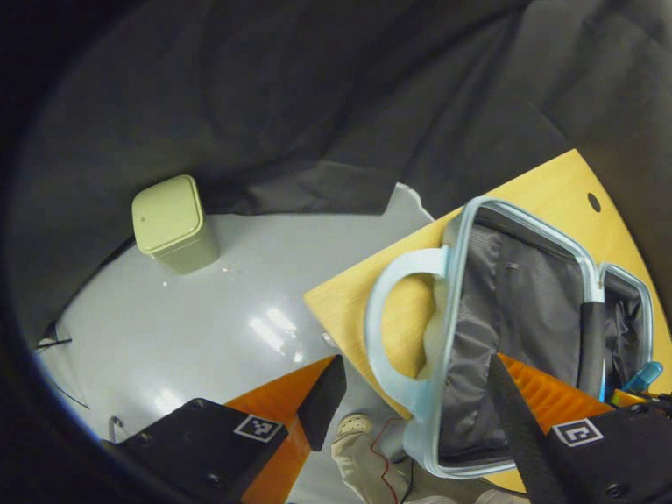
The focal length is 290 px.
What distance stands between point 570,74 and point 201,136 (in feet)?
2.867

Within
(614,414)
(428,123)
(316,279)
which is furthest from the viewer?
(316,279)

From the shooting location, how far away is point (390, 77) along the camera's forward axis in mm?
542

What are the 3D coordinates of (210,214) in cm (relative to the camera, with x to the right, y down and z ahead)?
(-44.4, -13.8, 90.0)

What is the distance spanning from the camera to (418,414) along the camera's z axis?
172mm

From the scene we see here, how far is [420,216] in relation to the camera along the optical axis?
1127 millimetres

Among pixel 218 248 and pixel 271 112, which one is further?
pixel 218 248

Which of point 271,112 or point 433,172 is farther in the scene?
point 433,172

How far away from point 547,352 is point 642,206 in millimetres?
592

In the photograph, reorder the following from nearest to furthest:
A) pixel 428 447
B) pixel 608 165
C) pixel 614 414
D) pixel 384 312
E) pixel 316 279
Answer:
pixel 614 414
pixel 428 447
pixel 384 312
pixel 608 165
pixel 316 279

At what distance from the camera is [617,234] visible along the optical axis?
0.403m

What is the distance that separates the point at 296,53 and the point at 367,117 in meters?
0.352

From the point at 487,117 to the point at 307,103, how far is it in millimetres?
524

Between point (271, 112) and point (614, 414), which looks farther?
point (271, 112)

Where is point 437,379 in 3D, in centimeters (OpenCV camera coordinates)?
(6.4, 10.1, 16.6)

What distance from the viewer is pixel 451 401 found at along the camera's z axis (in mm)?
180

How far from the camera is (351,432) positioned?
0.696m

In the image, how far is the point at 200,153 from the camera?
0.572 metres

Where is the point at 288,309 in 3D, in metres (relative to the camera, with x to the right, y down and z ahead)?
(-0.162, 0.209, 0.895)

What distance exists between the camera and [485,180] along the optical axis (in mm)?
807

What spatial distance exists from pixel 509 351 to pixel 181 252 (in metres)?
0.768

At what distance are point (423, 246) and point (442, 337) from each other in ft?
0.400

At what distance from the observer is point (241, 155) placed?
0.639m
